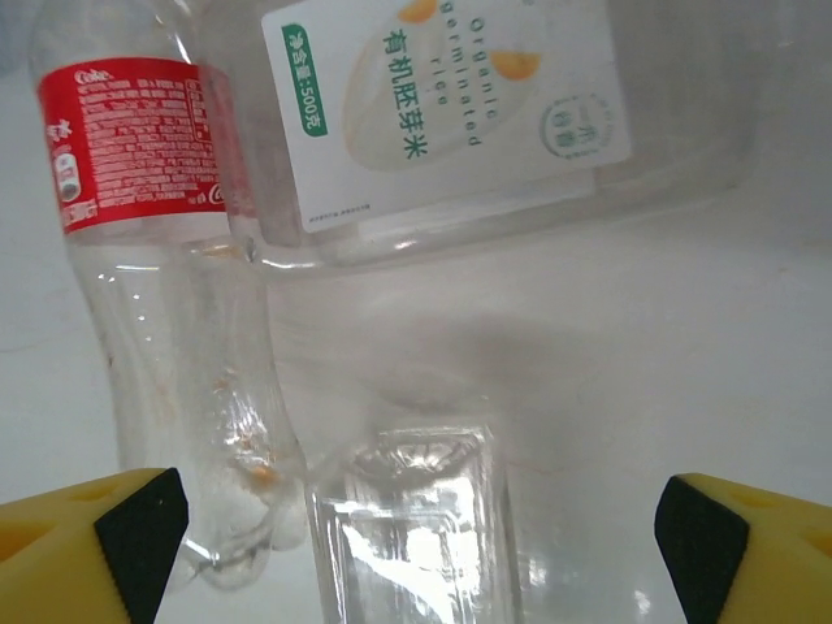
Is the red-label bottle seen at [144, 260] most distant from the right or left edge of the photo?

Right.

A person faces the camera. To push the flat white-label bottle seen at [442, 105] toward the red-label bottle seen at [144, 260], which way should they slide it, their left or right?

Right.

